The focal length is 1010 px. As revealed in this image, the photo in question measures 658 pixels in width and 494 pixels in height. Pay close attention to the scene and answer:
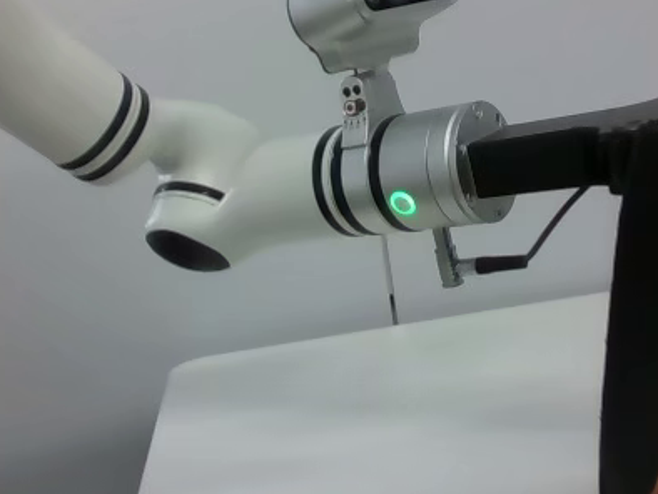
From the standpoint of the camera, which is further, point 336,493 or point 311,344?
point 311,344

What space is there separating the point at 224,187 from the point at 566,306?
384mm

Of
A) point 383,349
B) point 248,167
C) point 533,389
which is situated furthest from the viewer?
point 383,349

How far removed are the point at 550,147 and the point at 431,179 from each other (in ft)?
0.201

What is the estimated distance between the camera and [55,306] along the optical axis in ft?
2.744

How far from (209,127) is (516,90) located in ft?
1.116

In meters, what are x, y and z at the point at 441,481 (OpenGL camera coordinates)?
(0.064, -0.134, -0.581)

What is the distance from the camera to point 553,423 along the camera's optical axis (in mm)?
632

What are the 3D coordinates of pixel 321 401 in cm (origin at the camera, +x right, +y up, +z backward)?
(-0.5, -11.0, -71.9)

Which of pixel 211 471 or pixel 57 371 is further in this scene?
pixel 57 371

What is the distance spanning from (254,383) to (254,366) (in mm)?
34

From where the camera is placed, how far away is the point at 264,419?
703mm

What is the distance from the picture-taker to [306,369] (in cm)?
78.2

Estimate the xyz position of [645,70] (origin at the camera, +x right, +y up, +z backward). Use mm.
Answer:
(260, 145, -829)

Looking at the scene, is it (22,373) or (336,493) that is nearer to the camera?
(336,493)

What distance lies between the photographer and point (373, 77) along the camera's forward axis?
0.525 m

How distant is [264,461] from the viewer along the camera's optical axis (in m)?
0.638

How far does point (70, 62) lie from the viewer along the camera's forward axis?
20.29 inches

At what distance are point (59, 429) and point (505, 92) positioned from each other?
467mm

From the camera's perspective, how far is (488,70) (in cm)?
82.2

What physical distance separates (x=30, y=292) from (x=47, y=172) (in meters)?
0.101

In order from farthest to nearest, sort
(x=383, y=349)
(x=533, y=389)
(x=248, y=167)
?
(x=383, y=349) > (x=533, y=389) > (x=248, y=167)

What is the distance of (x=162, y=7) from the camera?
31.36 inches
